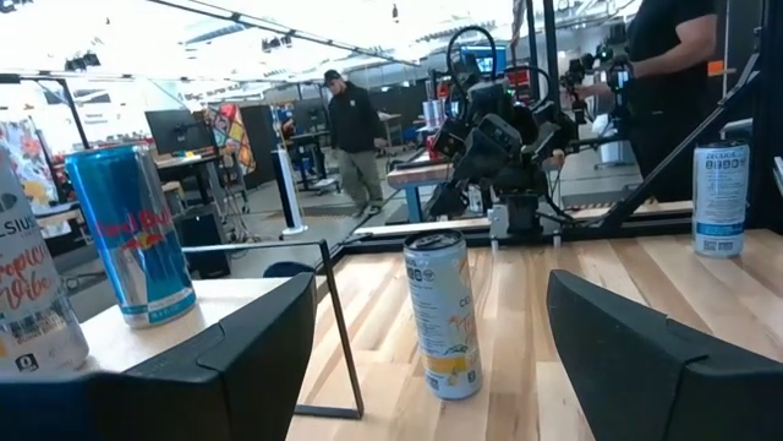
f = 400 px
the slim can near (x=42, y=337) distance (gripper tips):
26.0 cm.
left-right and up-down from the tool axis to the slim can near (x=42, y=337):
Left by 22.2 cm and down by 9.0 cm.
